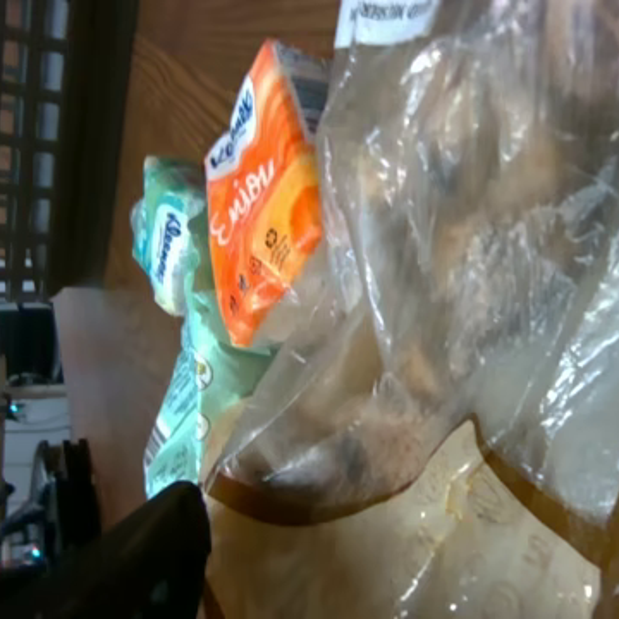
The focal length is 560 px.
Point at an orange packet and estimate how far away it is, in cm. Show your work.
Location: (262, 171)
Endpoints: (257, 331), (270, 39)
Span in the image = sqrt((270 - 257)^2 + (331 - 39)^2) = 292 px
Physical span ≈ 7.8 cm
Distance = focal length * physical span / span in the image = 560 * 7.8 / 292 = 15.0 cm
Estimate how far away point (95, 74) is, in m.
0.422
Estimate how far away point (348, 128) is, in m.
0.121
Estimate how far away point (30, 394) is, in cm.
237.1
